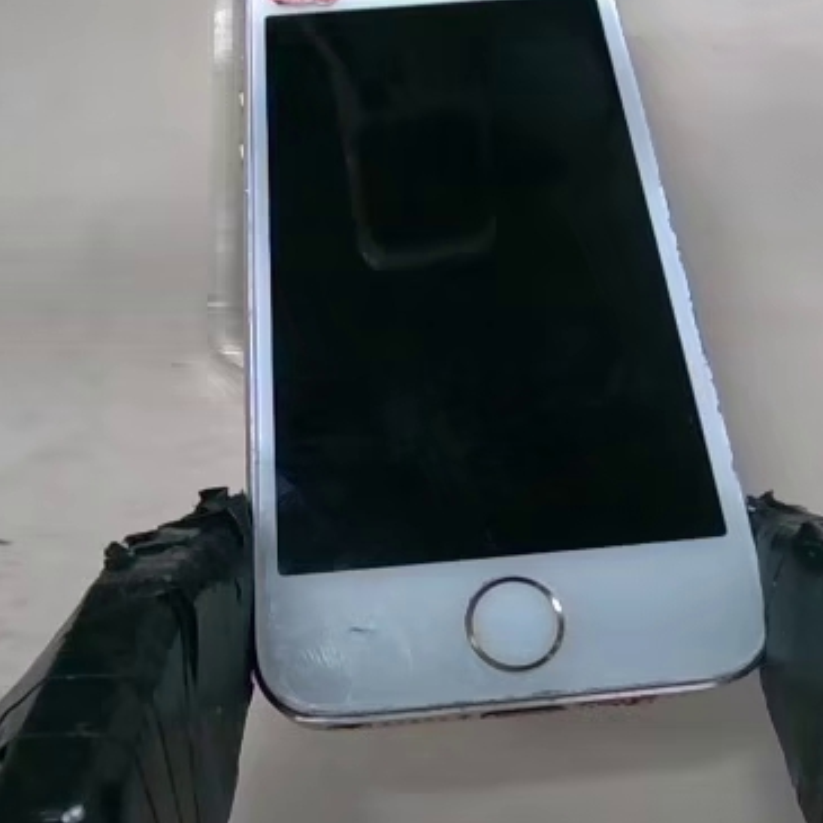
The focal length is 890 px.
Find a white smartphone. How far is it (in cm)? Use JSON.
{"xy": [501, 519], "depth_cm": 9.7}
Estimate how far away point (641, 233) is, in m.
0.113
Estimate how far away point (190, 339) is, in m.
0.136
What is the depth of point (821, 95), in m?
0.148
